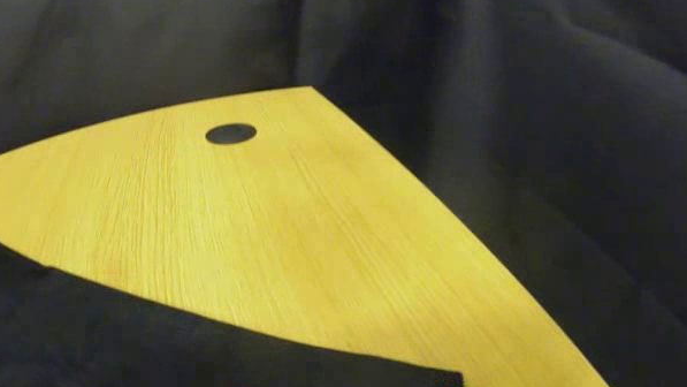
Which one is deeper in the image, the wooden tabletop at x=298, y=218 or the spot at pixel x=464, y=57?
spot at pixel x=464, y=57
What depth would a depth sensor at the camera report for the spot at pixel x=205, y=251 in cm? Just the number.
21.7
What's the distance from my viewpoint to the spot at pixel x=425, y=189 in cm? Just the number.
28.5
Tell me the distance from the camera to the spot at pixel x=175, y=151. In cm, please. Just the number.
33.8
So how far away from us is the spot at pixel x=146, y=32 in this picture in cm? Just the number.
44.2
